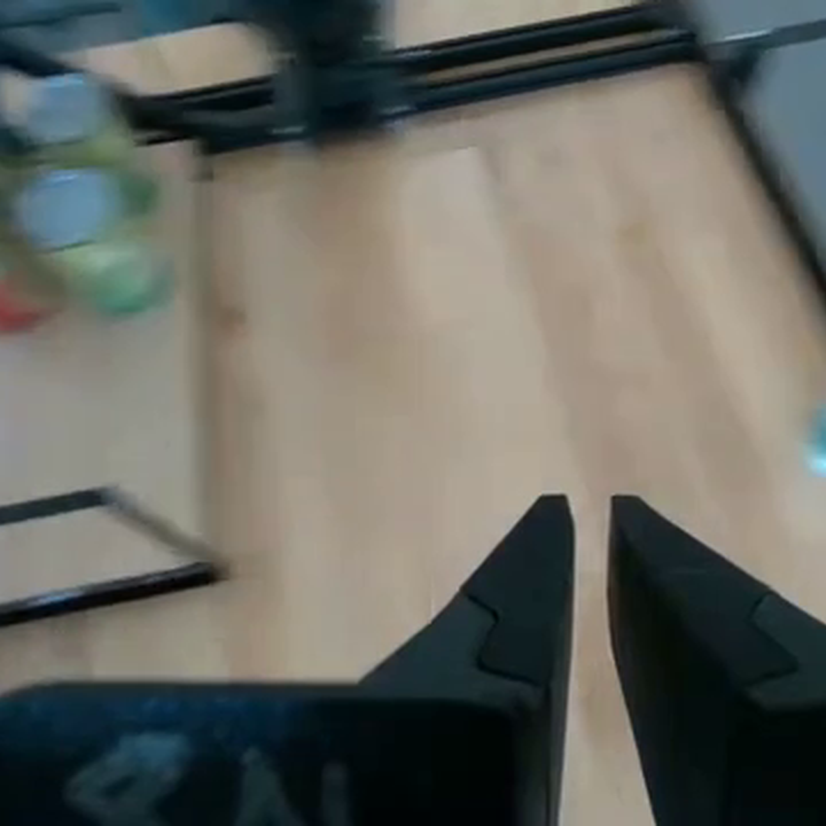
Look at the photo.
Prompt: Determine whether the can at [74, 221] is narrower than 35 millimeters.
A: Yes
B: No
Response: B

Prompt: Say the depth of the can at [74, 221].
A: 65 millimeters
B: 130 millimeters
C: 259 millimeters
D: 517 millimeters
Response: D

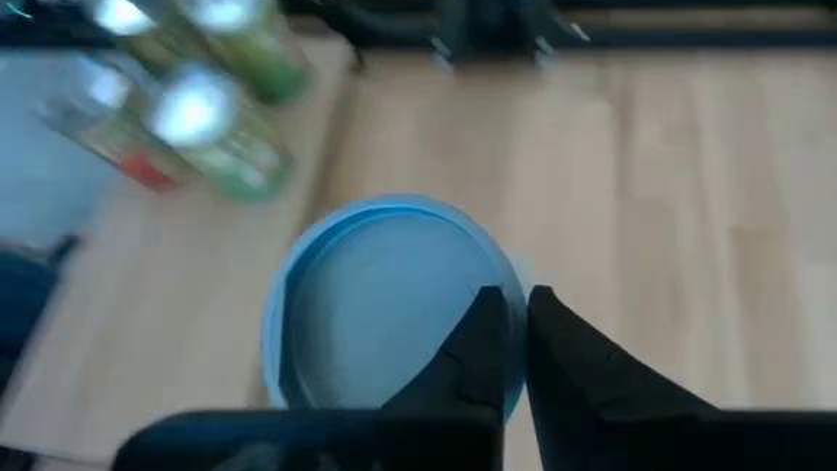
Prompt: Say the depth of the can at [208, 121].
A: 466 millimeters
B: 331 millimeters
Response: B

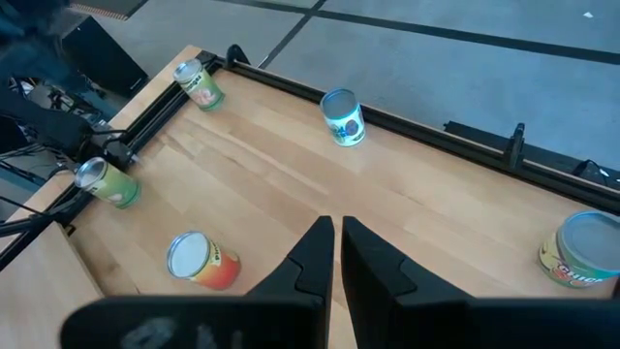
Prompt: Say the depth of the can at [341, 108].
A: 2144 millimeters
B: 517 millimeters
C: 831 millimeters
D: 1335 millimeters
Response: B

